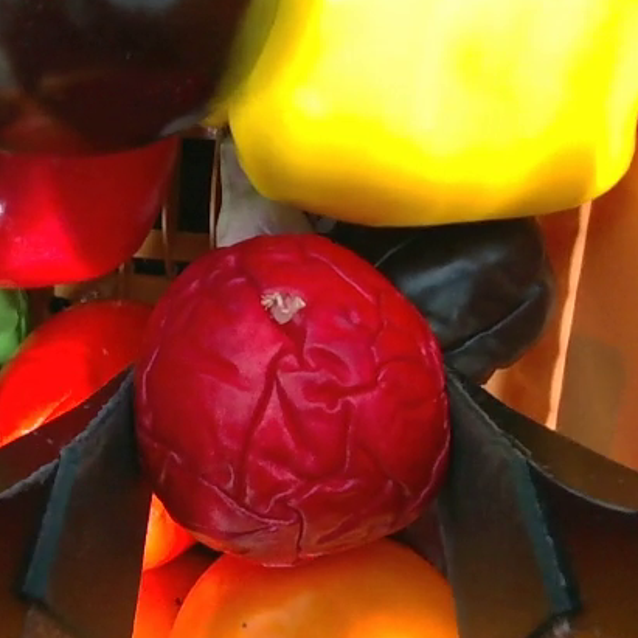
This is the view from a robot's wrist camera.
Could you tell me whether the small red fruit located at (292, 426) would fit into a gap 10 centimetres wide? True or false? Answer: True.
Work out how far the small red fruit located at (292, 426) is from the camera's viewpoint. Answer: 9.4 centimetres.
